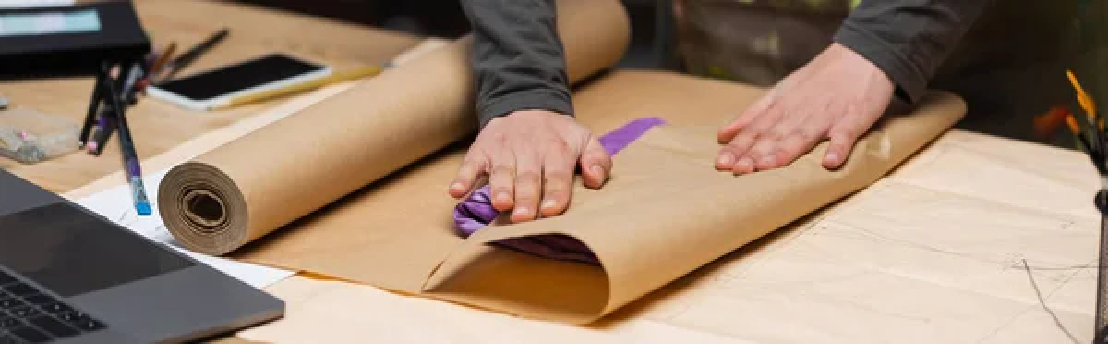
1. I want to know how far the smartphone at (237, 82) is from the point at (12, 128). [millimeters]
Approximately 194 mm.
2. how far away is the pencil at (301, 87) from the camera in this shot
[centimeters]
That's 167.1 cm.
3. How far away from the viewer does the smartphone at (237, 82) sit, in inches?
Its depth is about 66.0 in.
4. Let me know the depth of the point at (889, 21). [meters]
1.531 m or so.
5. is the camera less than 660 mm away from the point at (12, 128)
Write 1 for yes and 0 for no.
0
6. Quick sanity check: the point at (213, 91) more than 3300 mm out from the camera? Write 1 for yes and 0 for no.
0
